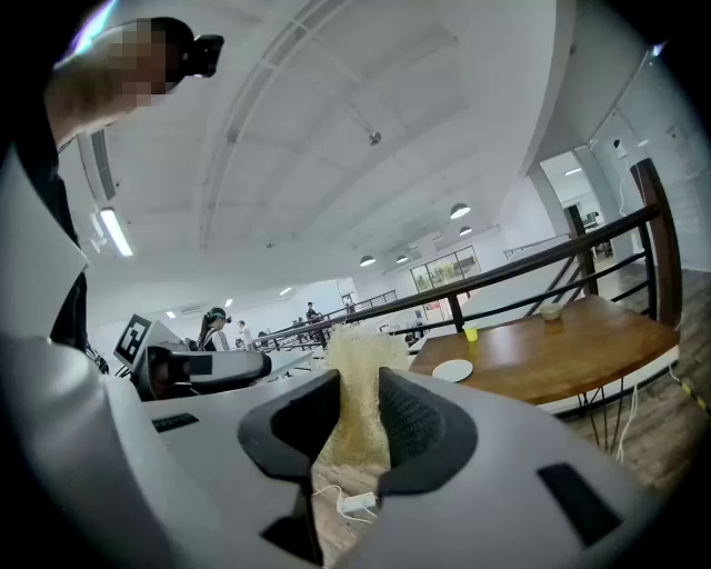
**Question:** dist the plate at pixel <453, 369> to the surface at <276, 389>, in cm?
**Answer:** 75.5

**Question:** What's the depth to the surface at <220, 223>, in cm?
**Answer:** 311.6

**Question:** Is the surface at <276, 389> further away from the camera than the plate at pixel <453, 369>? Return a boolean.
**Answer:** false

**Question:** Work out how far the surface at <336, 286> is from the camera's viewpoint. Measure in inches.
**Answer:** 229.0

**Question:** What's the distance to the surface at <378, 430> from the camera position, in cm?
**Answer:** 9.6

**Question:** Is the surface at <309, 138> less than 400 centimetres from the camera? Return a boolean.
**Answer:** true

